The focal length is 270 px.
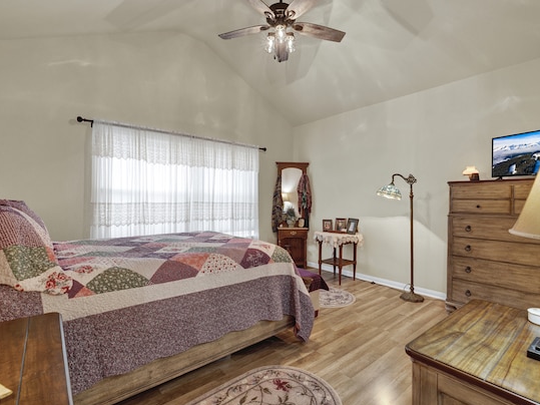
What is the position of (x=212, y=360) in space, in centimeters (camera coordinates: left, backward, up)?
(39, -193, -109)

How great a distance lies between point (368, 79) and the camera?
365 cm

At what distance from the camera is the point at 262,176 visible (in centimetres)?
494

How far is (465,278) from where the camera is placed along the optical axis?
8.80 feet

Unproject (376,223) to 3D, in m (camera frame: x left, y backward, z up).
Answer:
(-1.60, -4.01, -0.31)

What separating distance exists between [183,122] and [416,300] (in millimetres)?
3939

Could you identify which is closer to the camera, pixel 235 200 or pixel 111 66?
pixel 111 66

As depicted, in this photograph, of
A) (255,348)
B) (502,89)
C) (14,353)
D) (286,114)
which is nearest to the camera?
(14,353)

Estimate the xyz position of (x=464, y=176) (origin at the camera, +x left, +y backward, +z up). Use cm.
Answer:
(-230, -309, 30)

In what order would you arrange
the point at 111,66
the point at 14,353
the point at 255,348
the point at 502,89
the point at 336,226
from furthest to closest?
the point at 336,226 → the point at 111,66 → the point at 502,89 → the point at 255,348 → the point at 14,353

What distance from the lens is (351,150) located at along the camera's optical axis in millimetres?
4348

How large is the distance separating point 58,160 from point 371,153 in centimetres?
404

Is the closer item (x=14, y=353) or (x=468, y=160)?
(x=14, y=353)

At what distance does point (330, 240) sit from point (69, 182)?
3.37 m

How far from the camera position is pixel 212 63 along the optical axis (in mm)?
4294

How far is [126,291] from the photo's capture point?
62.2 inches

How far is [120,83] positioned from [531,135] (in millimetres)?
4677

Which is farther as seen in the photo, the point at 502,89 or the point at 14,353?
the point at 502,89

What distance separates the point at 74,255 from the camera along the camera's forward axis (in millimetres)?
1972

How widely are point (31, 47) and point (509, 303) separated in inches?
214

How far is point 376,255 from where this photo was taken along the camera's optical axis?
13.2 ft

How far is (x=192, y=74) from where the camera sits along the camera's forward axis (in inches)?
162

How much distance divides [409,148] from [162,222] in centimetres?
353
